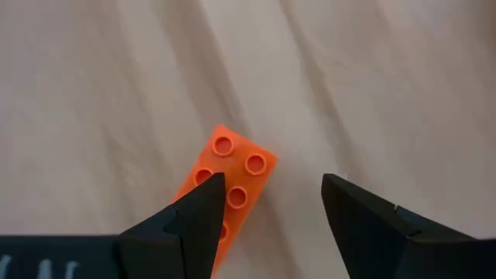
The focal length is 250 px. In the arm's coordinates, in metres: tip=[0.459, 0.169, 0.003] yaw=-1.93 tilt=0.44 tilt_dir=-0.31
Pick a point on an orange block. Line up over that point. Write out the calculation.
Orange block: at (225, 182)
Spot straight below the gripper: (273, 183)
Error right in the picture: about -0.020 m
Error up in the picture: about 0.001 m
Picture right, in the arm's axes = (cos(yaw), sin(yaw)) = (cos(-1.93), sin(-1.93)) = (-0.352, -0.936)
Picture up, in the arm's axes = (-sin(yaw), cos(yaw)) = (0.936, -0.352)
Move = error right * picture right + error up * picture up = -0.020 * (-0.352, -0.936) + 0.001 * (0.936, -0.352) = (0.008, 0.018) m
New position = tip + move = (0.459, 0.169) + (0.008, 0.018) = (0.467, 0.187) m
Distance to move = sqrt(0.008^2 + 0.018^2) = 0.01970 m
Already lined up (within 0.02 m)? 0.01970 < 0.02, so yes
